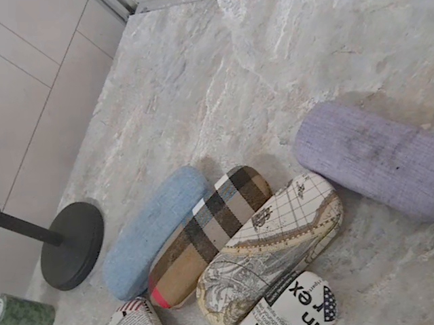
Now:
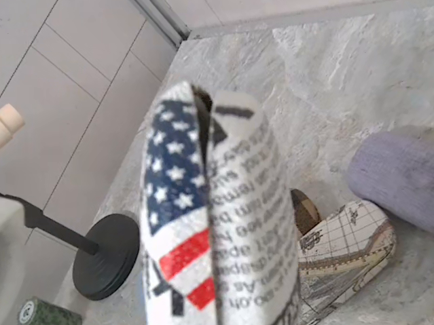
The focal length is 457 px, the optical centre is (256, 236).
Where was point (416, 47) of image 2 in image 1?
[357, 9]
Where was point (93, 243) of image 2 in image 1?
[57, 235]
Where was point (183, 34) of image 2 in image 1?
[130, 7]
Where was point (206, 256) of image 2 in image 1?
moved
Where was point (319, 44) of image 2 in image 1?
[264, 11]
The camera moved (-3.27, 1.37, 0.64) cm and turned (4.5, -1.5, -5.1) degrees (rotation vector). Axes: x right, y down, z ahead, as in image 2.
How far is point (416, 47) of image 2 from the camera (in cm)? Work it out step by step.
Same point in image 1: (357, 9)
Lens distortion: small, but non-square pixels can throw off triangulation
Depth ~ 48.4 cm
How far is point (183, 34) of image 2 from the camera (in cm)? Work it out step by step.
Same point in image 1: (130, 7)
Lens distortion: small, but non-square pixels can throw off triangulation
Depth ~ 75.4 cm
